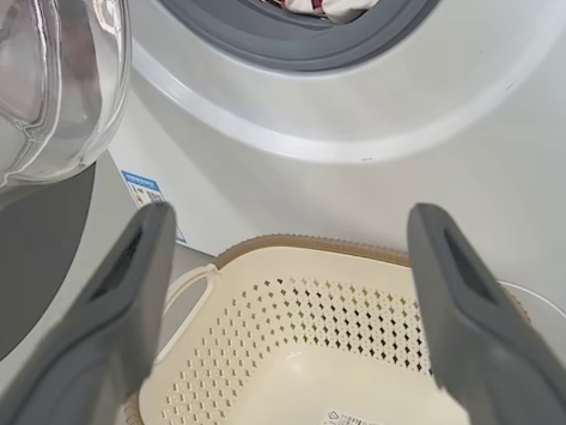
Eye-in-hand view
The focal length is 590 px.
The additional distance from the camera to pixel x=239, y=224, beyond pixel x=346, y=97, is 19.4 cm.
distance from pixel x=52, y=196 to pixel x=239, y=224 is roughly 28.7 cm
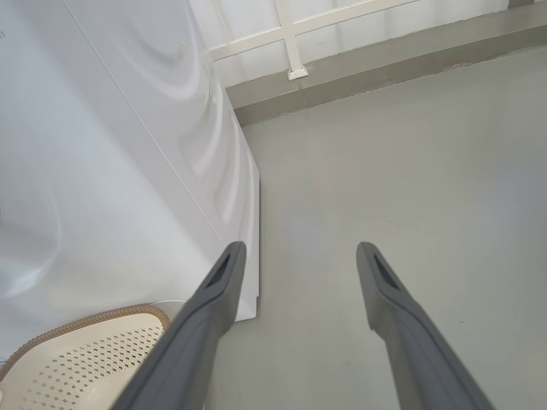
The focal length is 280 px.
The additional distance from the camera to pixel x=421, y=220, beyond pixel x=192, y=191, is 16.8 cm.
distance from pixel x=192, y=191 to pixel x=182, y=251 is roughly 7.2 cm
